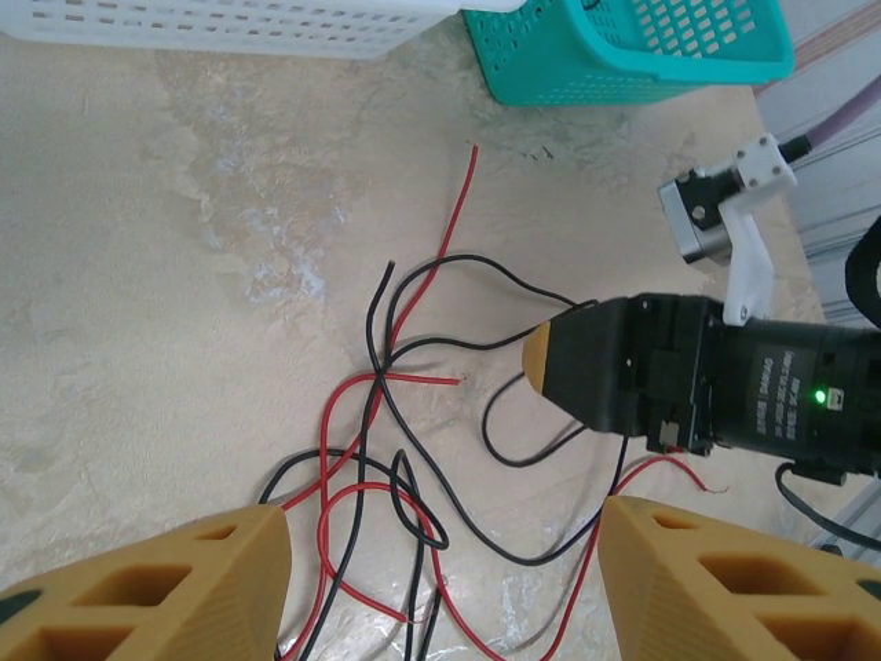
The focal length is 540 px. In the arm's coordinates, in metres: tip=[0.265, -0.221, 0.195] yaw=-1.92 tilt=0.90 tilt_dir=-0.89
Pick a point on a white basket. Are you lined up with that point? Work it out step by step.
White basket: at (320, 28)
Going straight down, the gripper lands at: (224, 496)
Gap right in the picture ≈ 0.009 m
Gap up in the picture ≈ 0.217 m
Picture right, in the arm's axes = (cos(yaw), sin(yaw)) = (cos(-1.92), sin(-1.92)) = (-0.342, -0.940)
Picture up, in the arm's axes = (-sin(yaw), cos(yaw)) = (0.940, -0.342)
Move = gap right · picture right + gap up · picture up = 0.009 · (-0.342, -0.940) + 0.217 · (0.940, -0.342) = (0.201, -0.083) m
New position = tip + move = (0.265, -0.221) + (0.201, -0.083) = (0.466, -0.304) m
Distance to move = √(0.201² + (-0.083)²) = 0.217 m
Lined up (within 0.02 m)? 0.217 ≥ 0.02, so no
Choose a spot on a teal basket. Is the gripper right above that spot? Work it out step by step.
Teal basket: at (552, 51)
Going straight down, the gripper lands at: (224, 496)
Gap right in the picture ≈ 0.136 m
Gap up in the picture ≈ 0.244 m
Picture right, in the arm's axes = (cos(yaw), sin(yaw)) = (cos(-1.92), sin(-1.92)) = (-0.342, -0.940)
Picture up, in the arm's axes = (-sin(yaw), cos(yaw)) = (0.940, -0.342)
Move = gap right · picture right + gap up · picture up = 0.136 · (-0.342, -0.940) + 0.244 · (0.940, -0.342) = (0.183, -0.211) m
New position = tip + move = (0.265, -0.221) + (0.183, -0.211) = (0.448, -0.432) m
Distance to move = √(0.183² + (-0.211)²) = 0.279 m
Lined up (within 0.02 m)? 0.279 ≥ 0.02, so no
